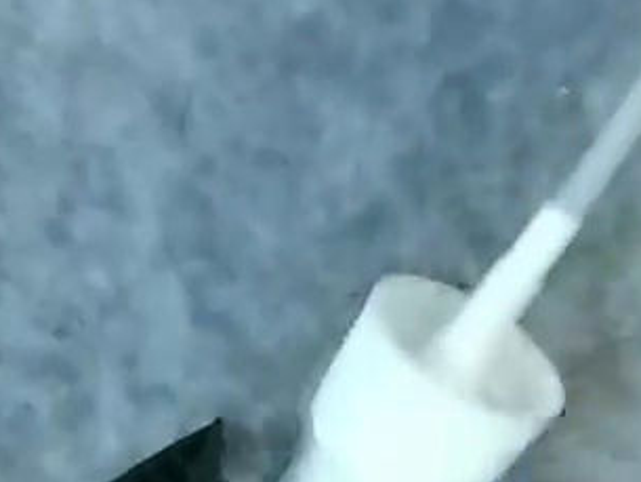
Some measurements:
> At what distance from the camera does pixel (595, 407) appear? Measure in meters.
0.123 m.
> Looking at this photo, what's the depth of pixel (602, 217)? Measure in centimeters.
11.3 cm.
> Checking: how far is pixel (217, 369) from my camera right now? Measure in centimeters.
11.7 cm.
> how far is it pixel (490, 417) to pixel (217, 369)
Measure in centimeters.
3.6 cm.
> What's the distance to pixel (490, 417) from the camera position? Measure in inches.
3.8 in.
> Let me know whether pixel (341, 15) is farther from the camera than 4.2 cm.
Yes.
